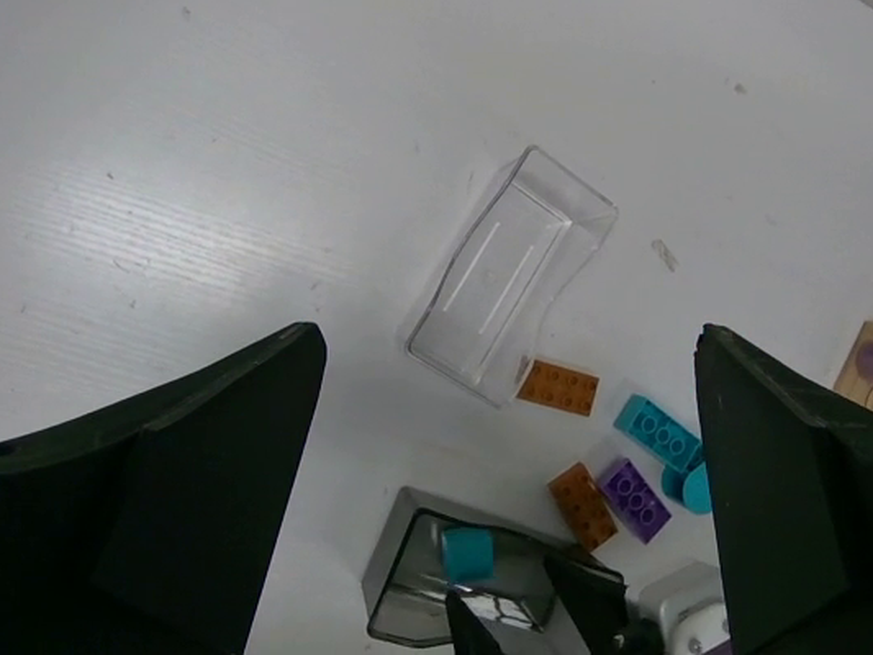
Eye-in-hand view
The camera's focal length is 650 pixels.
Question: Which direction of camera yaw, right or left, would take the orange lego seen at (575, 492) farther from the middle of the image? Answer in JSON.
Answer: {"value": "left"}

Question: If grasping right here misses the purple lego seen at (629, 495), was the gripper too far to the right or left in the camera view? Answer in JSON.
Answer: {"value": "left"}

